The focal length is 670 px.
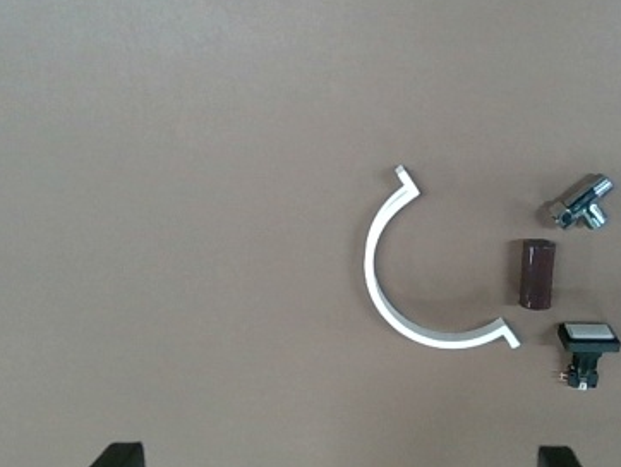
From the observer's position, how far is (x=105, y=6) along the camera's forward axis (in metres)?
0.592

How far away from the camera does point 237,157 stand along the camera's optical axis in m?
0.611

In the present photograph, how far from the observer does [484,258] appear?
0.610 meters

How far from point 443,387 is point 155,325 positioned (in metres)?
0.284

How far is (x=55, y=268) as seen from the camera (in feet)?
2.133

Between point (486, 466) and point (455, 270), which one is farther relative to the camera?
point (486, 466)

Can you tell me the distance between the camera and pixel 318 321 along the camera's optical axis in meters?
0.638

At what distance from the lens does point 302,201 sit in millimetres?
614

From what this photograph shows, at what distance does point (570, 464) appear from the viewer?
5.51 inches

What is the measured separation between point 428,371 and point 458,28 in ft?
1.055

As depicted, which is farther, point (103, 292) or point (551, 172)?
point (103, 292)

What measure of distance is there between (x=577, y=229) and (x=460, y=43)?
0.201 meters

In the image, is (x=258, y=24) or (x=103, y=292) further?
(x=103, y=292)

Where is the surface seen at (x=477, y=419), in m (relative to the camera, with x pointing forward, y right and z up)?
(0.647, 0.167, -0.185)

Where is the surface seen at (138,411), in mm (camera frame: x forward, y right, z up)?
(676, -168, -175)

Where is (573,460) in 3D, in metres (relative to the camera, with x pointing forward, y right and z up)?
(0.151, 0.062, -0.054)

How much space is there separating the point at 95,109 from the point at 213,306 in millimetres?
208

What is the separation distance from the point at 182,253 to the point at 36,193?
0.465ft

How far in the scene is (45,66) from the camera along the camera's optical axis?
60.8 cm

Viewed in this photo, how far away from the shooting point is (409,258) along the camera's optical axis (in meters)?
0.617
